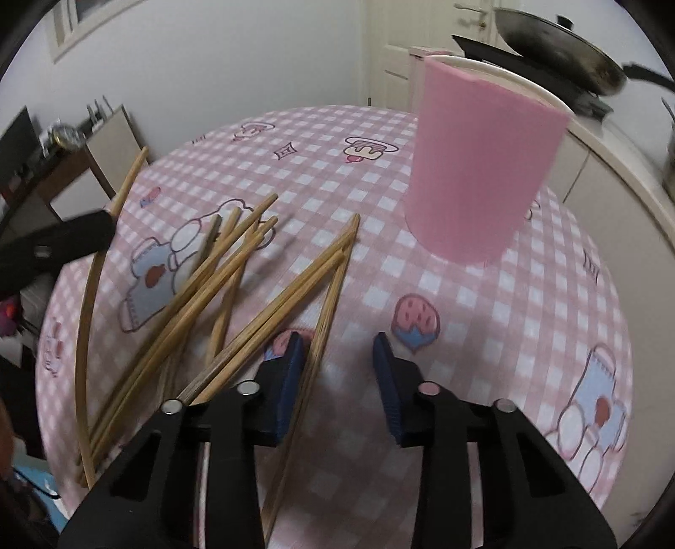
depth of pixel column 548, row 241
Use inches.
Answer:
roughly 6.1 in
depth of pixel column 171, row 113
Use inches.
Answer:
roughly 38.9 in
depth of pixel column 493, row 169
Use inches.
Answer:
roughly 3.6 in
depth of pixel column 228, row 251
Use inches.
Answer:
roughly 6.5 in
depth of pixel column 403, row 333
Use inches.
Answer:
roughly 5.0 in
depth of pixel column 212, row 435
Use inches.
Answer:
roughly 2.2 in
